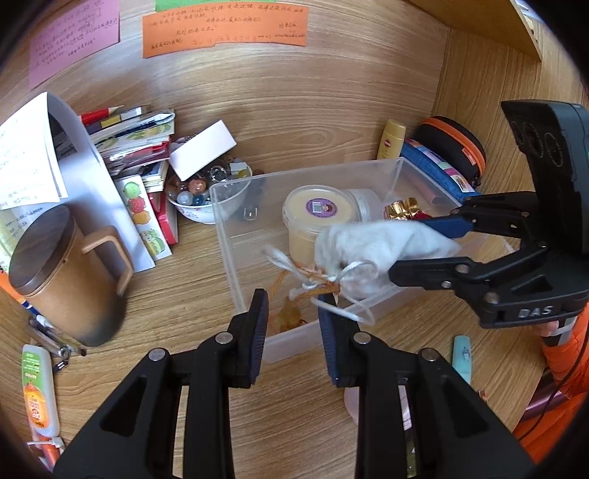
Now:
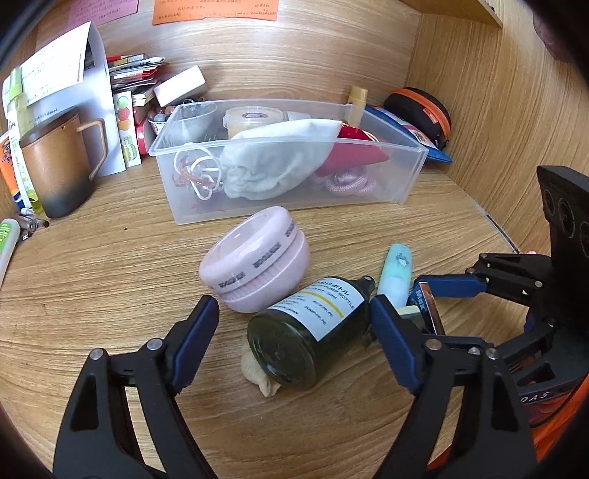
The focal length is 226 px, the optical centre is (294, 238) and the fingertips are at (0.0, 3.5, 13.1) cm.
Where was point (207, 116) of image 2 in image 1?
[245, 189]
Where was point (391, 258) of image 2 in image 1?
[458, 353]
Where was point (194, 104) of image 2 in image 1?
[228, 180]
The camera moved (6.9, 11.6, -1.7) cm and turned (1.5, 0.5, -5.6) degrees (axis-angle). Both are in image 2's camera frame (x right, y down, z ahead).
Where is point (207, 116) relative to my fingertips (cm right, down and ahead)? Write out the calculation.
In image 1: (245, 189)
Lens distortion: too large to triangulate
Estimated depth: about 25.1 cm
Right of the camera: about -11.4 cm
Down from the camera: about -16.0 cm
Offset = (right, down, depth) - fingertips = (-11.4, -16.0, 25.1) - (0.0, 3.5, 13.1) = (-11.4, -19.5, 12.0) cm
Between the fingers? no
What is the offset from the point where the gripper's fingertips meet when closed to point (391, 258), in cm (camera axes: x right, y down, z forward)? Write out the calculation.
In image 1: (458, 353)
Lens distortion: too large to triangulate
Estimated depth: about 16.9 cm
Right of the camera: about 7.8 cm
Down from the camera: about 1.7 cm
Offset = (right, down, depth) - fingertips = (7.8, 1.7, 16.9) - (0.0, 3.5, 13.1) = (7.8, -1.8, 3.8) cm
Between the fingers? no
